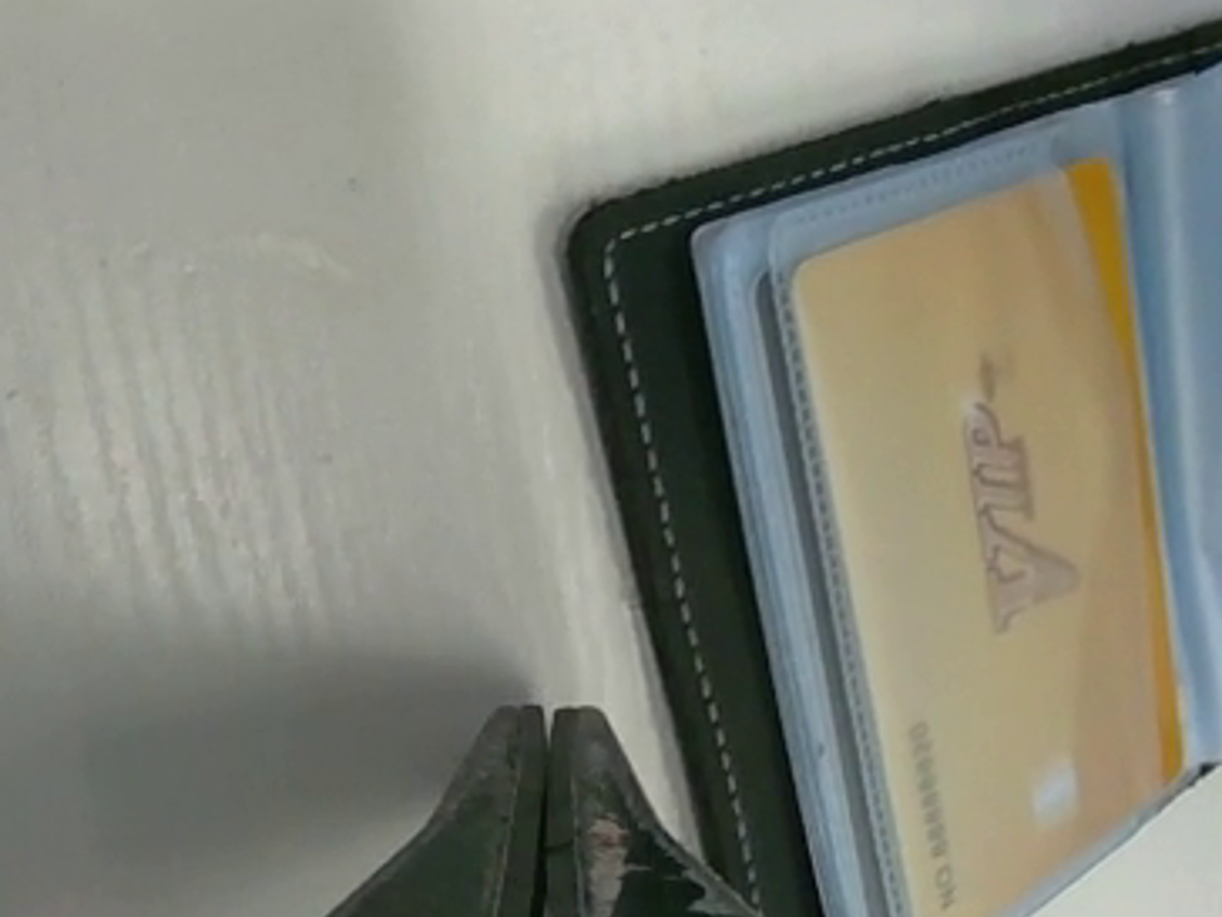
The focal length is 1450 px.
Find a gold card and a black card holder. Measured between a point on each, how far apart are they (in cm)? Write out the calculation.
Gold card: pixel (965, 317), depth ~ 16.7 cm
Black card holder: pixel (629, 250), depth ~ 14.8 cm
Gap in the image plane ~ 4.0 cm
Depth gap = 16.7 - 14.8 = 1.9 cm
Straight-line distance = sqrt(gap in the image plane**2 + depth gap**2) = sqrt(4.0**2 + 1.9**2) = 4.4 cm
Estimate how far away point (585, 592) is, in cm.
15.5
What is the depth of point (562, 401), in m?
0.151
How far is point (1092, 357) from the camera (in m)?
0.180
